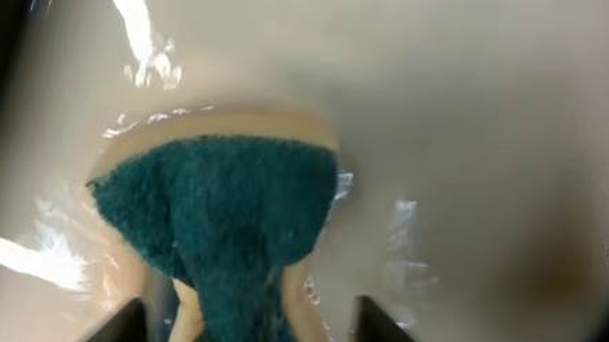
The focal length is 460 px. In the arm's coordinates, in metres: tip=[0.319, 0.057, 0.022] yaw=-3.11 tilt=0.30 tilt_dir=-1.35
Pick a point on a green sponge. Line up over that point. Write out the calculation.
Green sponge: pixel (214, 201)
Where the gripper would land: (248, 322)
Error right in the picture ≈ -0.007 m
Error up in the picture ≈ 0.026 m
Picture right, in the arm's axes = (cos(yaw), sin(yaw)) = (cos(-3.11), sin(-3.11)) = (-1.000, -0.032)
Picture up, in the arm's axes = (-sin(yaw), cos(yaw)) = (0.032, -1.000)
Move = error right × picture right + error up × picture up = -0.007 × (-1.000, -0.032) + 0.026 × (0.032, -1.000) = (0.008, -0.026) m
Target = tip + move = (0.319, 0.057) + (0.008, -0.026) = (0.327, 0.031) m
Length of the move = √(0.008² + (-0.026)²) = 0.027 m
Already lined up (within 0.02 m)? 0.027 ≥ 0.02, so no
